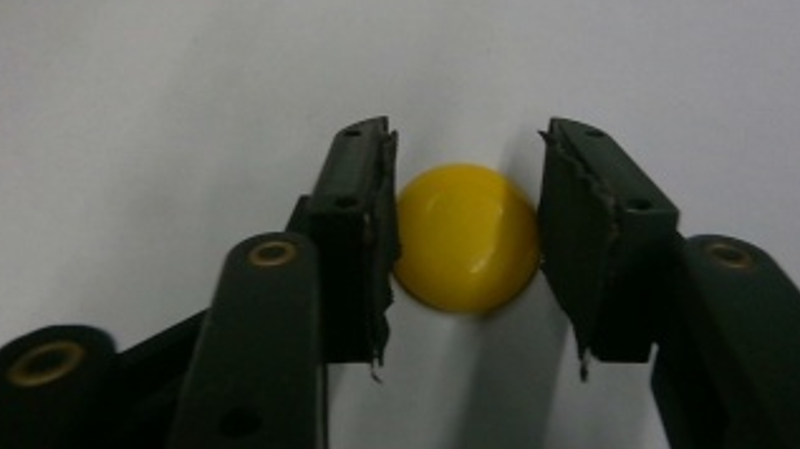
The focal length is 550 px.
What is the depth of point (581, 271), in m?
0.076
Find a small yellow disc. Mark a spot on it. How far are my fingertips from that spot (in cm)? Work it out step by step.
Where the fingertips would meet: at (466, 180), depth ≈ 11.2 cm
Small yellow disc: at (465, 268), depth ≈ 8.8 cm
Ahead = object depth - fingertip depth = 8.8 - 11.2 = -2.4 cm
Right of the fingertips ≈ -0.2 cm
Down from the fingertips ≈ 1.3 cm
Distance = √(ahead² + right² + down²) = √((-2.4)² + (-0.2)² + 1.3²) = 2.7 cm
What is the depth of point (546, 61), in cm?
12.3
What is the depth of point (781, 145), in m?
0.114
